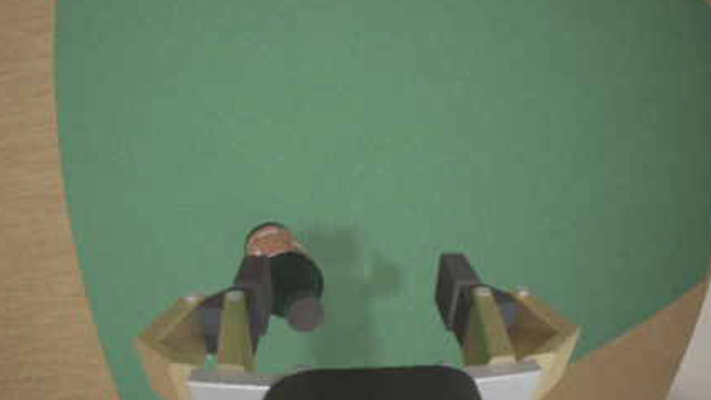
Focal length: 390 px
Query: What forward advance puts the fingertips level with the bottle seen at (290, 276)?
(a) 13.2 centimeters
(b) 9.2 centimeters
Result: (a)
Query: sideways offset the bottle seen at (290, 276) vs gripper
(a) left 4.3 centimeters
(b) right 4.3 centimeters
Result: (a)
